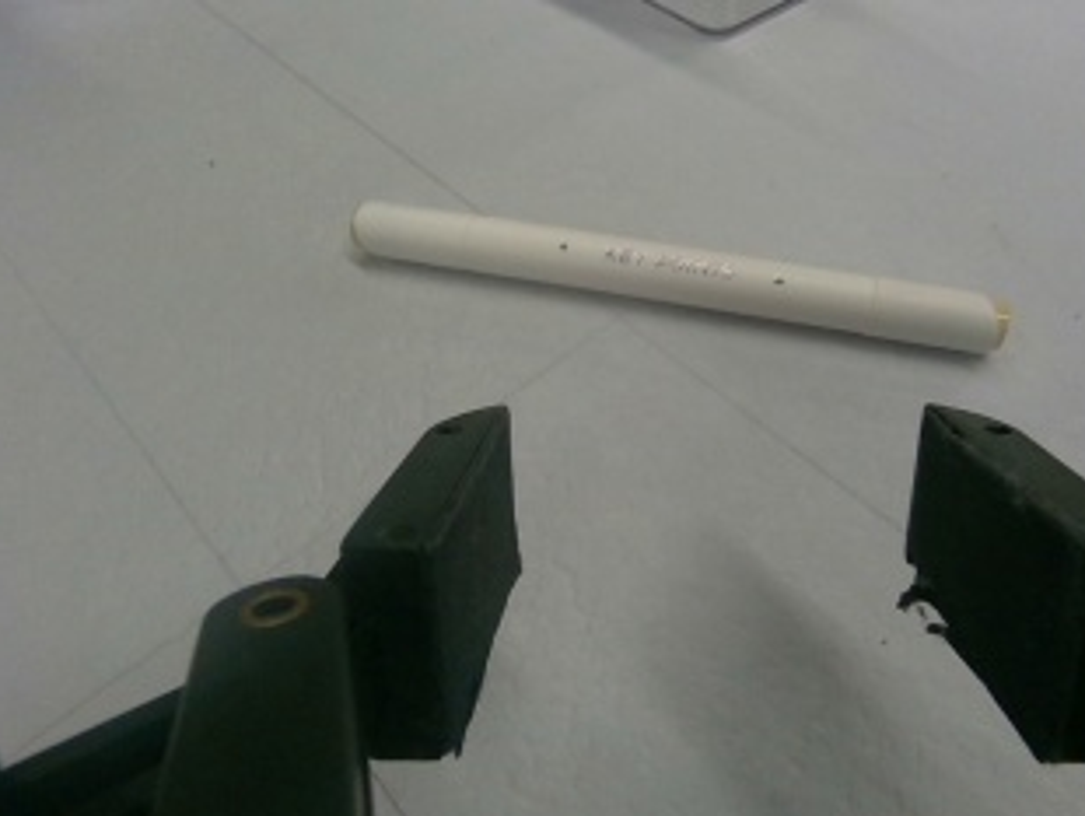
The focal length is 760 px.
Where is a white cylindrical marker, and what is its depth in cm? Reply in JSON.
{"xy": [880, 306], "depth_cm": 15.9}
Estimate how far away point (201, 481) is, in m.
0.148
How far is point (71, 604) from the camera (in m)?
0.133
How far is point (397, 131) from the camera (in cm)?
21.3
